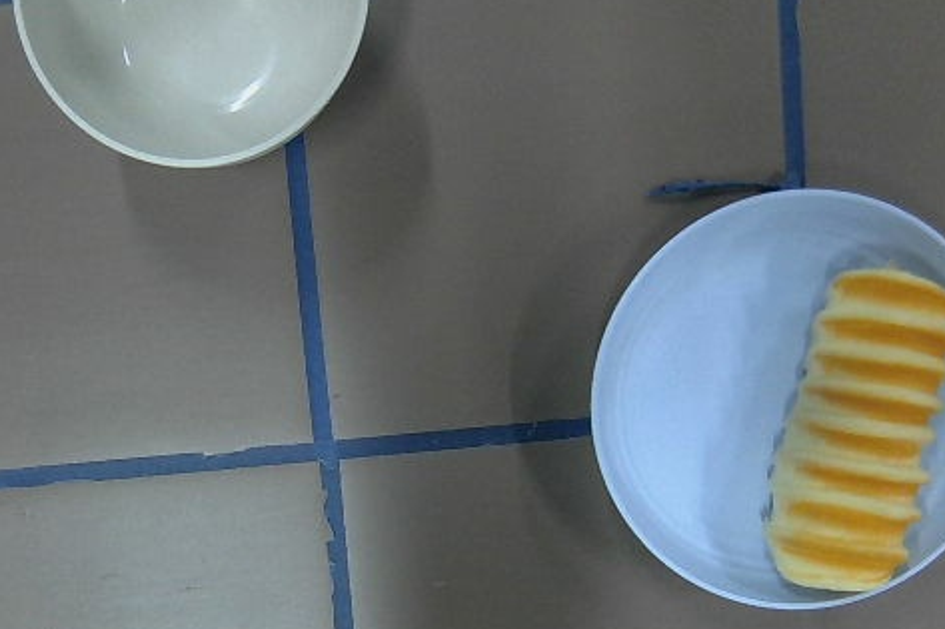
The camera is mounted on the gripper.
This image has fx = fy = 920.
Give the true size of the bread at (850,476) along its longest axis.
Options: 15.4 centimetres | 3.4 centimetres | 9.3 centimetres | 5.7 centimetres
15.4 centimetres
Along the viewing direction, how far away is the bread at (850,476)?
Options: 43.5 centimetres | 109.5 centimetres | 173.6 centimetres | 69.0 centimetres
43.5 centimetres
